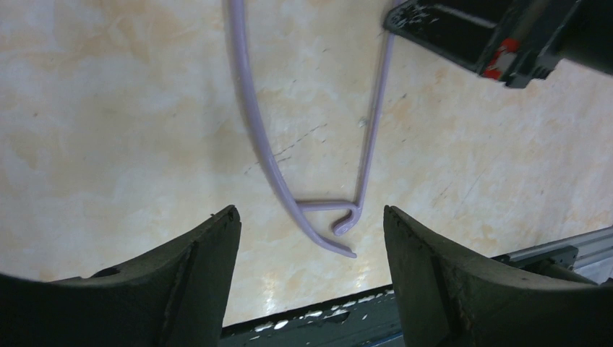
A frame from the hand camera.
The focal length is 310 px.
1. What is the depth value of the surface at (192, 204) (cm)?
Approximately 20.3 cm.
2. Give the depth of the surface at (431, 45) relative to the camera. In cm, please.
Approximately 19.8 cm.
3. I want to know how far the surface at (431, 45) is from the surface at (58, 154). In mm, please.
Approximately 224 mm.
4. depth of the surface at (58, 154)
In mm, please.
Approximately 163 mm.
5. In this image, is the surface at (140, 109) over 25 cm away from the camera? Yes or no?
No.
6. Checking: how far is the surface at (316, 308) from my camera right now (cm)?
Approximately 28.4 cm.
